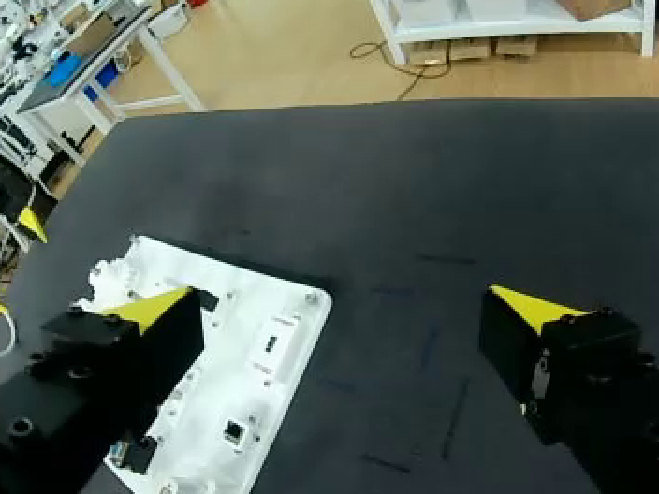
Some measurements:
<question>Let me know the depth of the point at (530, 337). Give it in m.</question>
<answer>0.081 meters</answer>
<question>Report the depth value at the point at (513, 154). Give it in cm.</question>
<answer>30.7 centimeters</answer>
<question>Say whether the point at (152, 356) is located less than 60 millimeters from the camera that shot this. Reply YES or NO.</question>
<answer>NO</answer>
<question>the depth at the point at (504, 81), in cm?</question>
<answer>125.3 centimeters</answer>
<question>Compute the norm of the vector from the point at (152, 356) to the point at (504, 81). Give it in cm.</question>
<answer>148.5 centimeters</answer>
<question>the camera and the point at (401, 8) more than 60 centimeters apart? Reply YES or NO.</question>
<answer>YES</answer>
